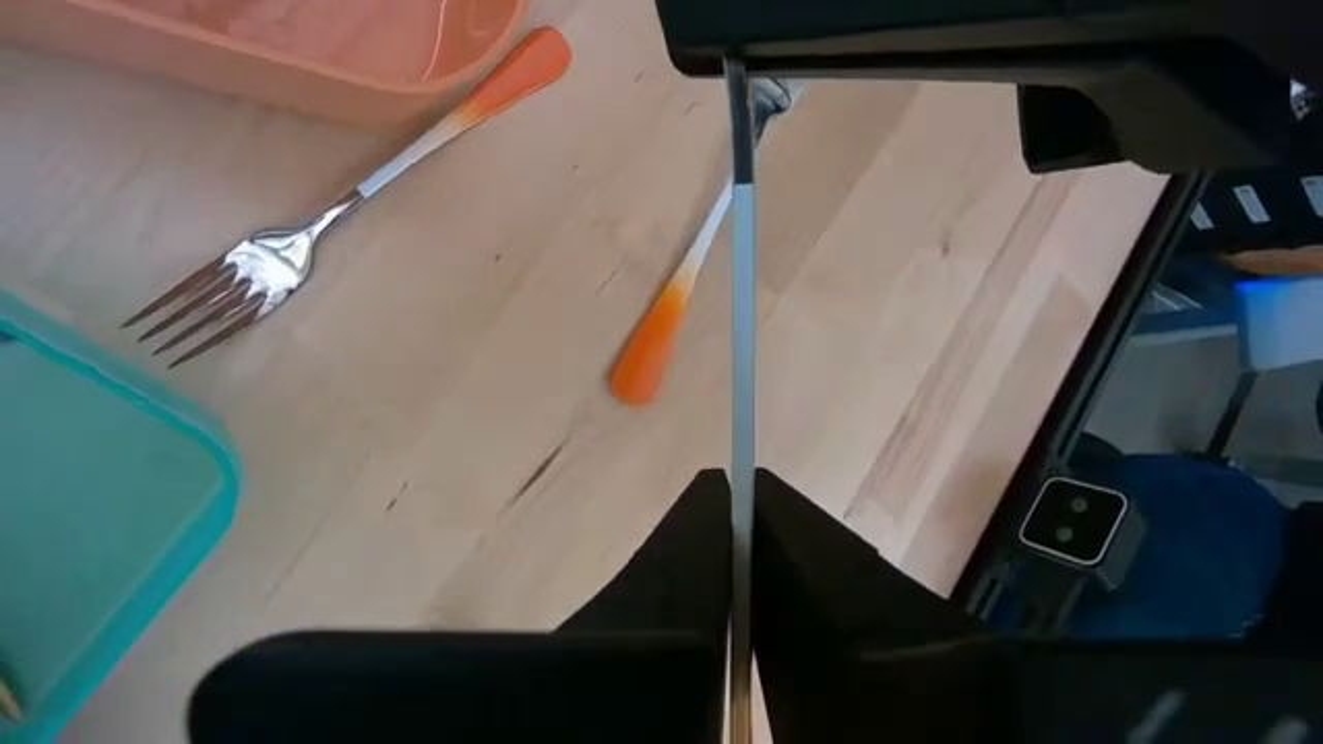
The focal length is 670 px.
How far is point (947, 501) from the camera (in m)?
0.354
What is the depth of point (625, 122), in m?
0.266
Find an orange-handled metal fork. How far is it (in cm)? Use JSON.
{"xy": [232, 292], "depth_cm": 21.0}
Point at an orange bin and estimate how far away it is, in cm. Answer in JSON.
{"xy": [356, 50], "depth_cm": 22.1}
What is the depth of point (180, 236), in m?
0.205
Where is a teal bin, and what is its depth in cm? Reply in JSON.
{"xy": [116, 457], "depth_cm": 20.1}
